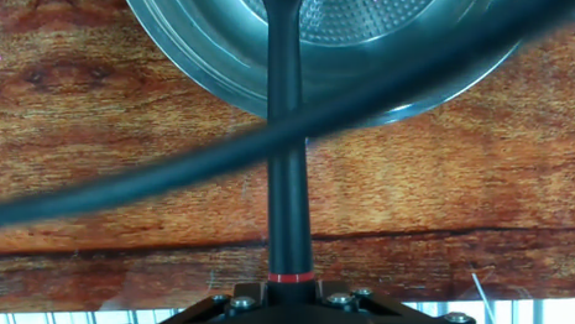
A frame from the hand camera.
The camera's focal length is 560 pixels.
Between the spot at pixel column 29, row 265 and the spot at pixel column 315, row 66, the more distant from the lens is the spot at pixel column 29, row 265.
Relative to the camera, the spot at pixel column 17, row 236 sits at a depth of 0.515 metres.
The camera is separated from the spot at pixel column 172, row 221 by 0.496 metres.
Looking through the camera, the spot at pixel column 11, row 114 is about 0.482 metres away.
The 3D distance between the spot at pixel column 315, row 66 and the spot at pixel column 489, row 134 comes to 0.151 metres.
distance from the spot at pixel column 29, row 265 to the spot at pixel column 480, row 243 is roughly 0.405 metres
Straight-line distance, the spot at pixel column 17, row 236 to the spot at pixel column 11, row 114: 0.114 metres.
